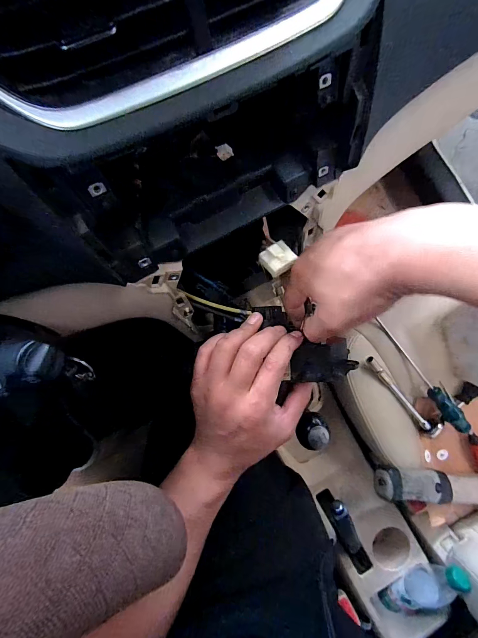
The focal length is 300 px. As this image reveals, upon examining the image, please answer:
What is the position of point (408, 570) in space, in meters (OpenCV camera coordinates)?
(0.326, 0.485, 0.571)

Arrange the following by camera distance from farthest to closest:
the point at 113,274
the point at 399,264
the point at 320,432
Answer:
1. the point at 320,432
2. the point at 113,274
3. the point at 399,264

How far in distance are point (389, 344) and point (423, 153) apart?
600mm

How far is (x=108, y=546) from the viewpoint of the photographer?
0.386ft

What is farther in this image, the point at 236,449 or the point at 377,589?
the point at 377,589

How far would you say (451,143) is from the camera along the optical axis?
1261mm

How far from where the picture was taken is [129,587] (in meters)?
0.126

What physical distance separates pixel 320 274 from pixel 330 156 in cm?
13.6

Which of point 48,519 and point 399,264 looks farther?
point 399,264

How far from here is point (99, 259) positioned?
9.74 inches

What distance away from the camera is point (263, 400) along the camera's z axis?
0.883ft

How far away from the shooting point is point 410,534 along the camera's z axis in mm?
577

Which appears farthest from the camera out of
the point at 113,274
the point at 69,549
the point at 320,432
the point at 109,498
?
the point at 320,432

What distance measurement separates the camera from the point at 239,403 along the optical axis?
0.270 metres

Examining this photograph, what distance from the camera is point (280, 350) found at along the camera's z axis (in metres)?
0.279

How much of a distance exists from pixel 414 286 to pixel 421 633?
2.437 feet

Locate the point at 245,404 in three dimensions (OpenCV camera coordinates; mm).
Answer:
(6, 78, 268)

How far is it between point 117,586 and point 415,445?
1.994ft

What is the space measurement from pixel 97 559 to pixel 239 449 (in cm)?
18.2

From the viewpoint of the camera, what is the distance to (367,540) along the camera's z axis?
56.8cm

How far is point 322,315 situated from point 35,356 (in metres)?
0.205

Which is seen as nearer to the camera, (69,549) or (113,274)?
(69,549)

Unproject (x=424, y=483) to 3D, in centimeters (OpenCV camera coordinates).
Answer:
(32.3, 28.6, 51.4)
